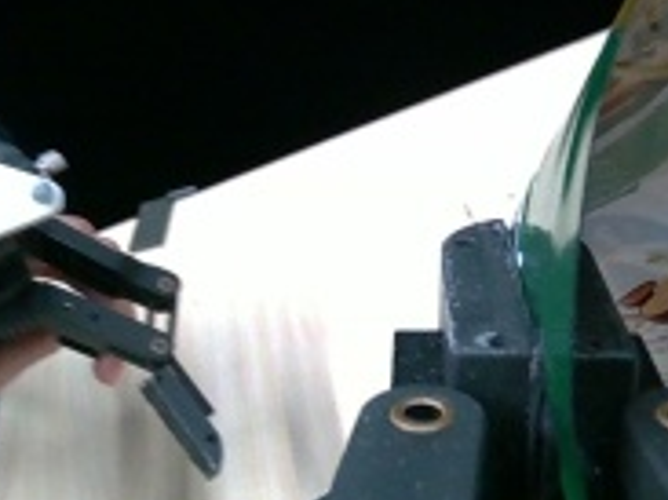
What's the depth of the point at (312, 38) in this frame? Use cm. 85.0
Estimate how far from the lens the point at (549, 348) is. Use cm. 7.4
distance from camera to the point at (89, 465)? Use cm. 37.8
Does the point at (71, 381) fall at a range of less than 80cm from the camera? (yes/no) yes
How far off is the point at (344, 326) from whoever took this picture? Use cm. 38.4
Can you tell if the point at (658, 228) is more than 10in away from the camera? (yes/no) no
